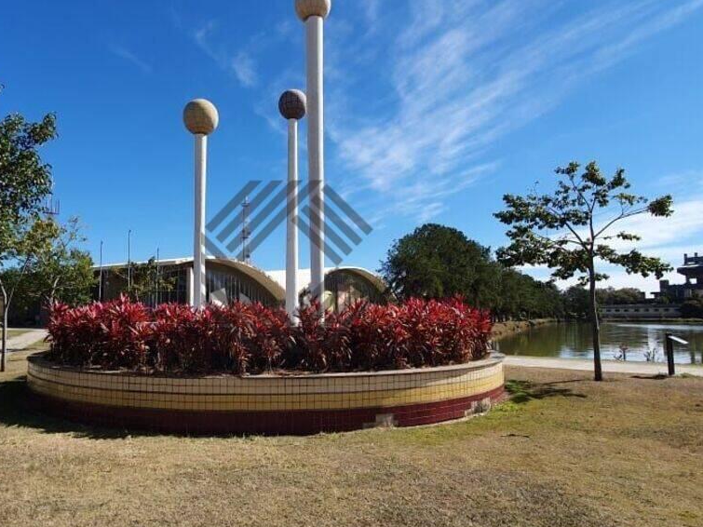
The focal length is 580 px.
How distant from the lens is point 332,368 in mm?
7731

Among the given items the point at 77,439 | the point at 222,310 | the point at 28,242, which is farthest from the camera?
the point at 28,242

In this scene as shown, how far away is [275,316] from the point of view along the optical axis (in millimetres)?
7899

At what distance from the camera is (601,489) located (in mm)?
5154

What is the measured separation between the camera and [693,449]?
6762mm

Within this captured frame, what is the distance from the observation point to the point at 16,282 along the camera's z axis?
55.5 ft

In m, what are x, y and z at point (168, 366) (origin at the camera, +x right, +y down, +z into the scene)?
(-2.43, 1.37, 7.42)

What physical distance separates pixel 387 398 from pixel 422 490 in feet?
7.82

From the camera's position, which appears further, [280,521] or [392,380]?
[392,380]

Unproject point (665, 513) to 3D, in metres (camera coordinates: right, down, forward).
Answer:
(2.30, 1.87, 4.60)

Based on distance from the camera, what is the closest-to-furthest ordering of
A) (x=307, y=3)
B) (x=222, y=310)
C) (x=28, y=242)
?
(x=222, y=310) < (x=28, y=242) < (x=307, y=3)

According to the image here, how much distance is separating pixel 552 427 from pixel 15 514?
6.26 metres

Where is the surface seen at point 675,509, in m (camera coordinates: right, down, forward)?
(2.42, 1.87, 4.70)

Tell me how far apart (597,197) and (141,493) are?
1166cm

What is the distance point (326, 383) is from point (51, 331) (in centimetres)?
476

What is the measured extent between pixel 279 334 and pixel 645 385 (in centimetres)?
741

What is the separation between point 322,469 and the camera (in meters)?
5.42

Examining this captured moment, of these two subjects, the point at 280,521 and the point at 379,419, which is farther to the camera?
the point at 379,419

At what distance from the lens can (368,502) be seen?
4.61m

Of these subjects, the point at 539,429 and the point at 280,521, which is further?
the point at 539,429

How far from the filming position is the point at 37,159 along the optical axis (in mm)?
6309

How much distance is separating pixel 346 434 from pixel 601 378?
7.39m

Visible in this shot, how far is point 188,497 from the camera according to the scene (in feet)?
14.8
